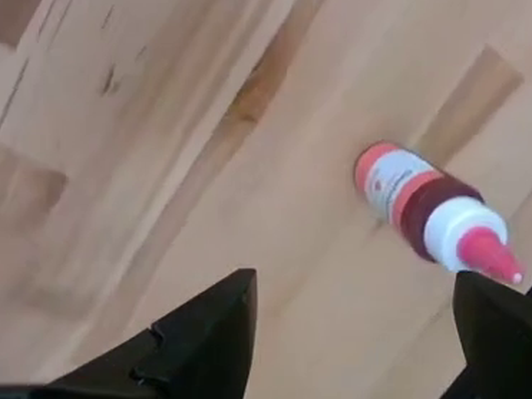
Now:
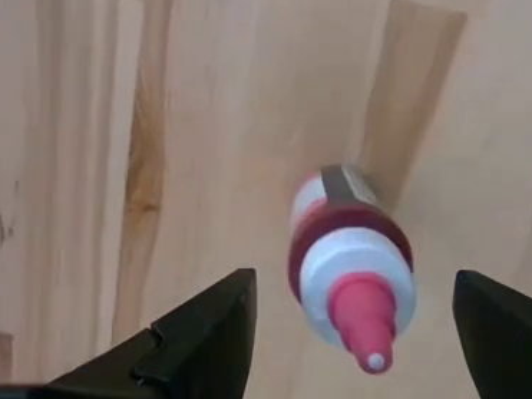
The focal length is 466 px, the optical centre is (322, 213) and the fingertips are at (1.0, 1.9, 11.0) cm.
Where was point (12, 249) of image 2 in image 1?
[108, 103]
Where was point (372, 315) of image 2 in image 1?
[504, 257]
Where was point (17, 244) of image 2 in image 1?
[116, 101]
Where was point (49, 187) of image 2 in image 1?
[171, 65]
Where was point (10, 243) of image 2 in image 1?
[110, 97]
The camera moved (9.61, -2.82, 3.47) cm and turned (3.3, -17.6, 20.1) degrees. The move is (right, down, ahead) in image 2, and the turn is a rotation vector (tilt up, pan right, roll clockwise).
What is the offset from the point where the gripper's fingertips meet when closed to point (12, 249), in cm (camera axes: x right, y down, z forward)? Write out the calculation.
Match in image 1: (108, 103)
Lens distortion: small
Corrected for the turn = (108, 103) rotated by (-3.3, 17.6, -20.1) degrees = (246, 188)
Parallax in x = 246 − 12 = 234 px
Pixels from centre = 246 − 322 = -76 px
Depth = (focal length × move right − pixels from centre × move ahead) ÷ parallax = (466 × 9.61 − (-76) × 3.47) ÷ 234 = (4478.26 − (-263.72)) ÷ 234 = 4741.98 ÷ 234 = 20.3 cm
Right of the camera ≈ -13.7 cm
Down from the camera ≈ 1.5 cm
From the fingertips = (right, down, depth) − fingertips = (-13.7, 1.5, 20.3) − (1.0, 1.9, 11.0) = (-14.7, -0.4, 9.3) cm
Between the fingers? no
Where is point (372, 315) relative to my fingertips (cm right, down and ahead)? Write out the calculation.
Match in image 1: (504, 257)
Lens distortion: small
Corrected for the turn = (504, 257) rotated by (-3.3, 17.6, -20.1) degrees = (707, 188)
Parallax in x = 707 − 372 = 335 px
Pixels from centre = 707 − 322 = 385 px
Depth = (focal length × move right − pixels from centre × move ahead) ÷ parallax = (466 × 9.61 − 385 × 3.47) ÷ 335 = (4478.26 − 1335.95) ÷ 335 = 3142.31 ÷ 335 = 9.4 cm
Right of the camera = (x − centre x) × depth ÷ focal length = (372 − 322) × 9.4 ÷ 466 = 1.0 cm
Down from the camera = (y − centre y) × depth ÷ focal length = (315 − 213) × 9.4 ÷ 466 = 2.1 cm
From the fingertips = (right, down, depth) − fingertips = (1.0, 2.1, 9.4) − (1.0, 1.9, 11.0) = (0.0, 0.2, -1.6) cm
Between the fingers? yes
